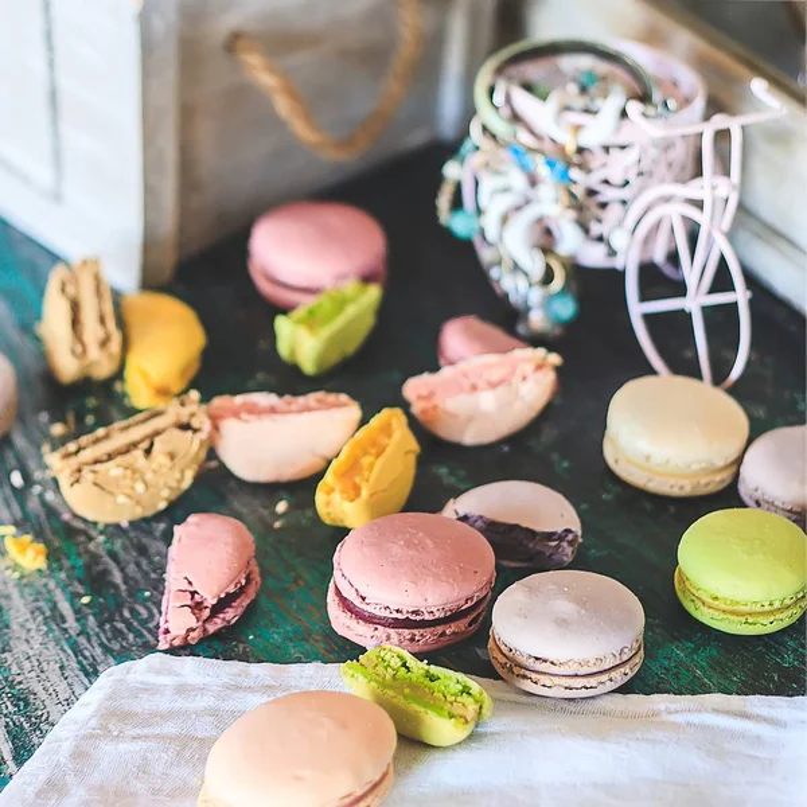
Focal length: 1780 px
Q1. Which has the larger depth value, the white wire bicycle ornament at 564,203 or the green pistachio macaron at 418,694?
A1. The white wire bicycle ornament

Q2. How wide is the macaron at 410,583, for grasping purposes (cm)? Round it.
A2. 5 cm

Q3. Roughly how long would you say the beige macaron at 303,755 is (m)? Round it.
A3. 0.05 m

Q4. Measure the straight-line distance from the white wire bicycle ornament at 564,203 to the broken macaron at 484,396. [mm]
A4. 68 mm

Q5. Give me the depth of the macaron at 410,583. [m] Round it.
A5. 0.47 m

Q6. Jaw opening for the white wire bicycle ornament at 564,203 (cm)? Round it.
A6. 10 cm

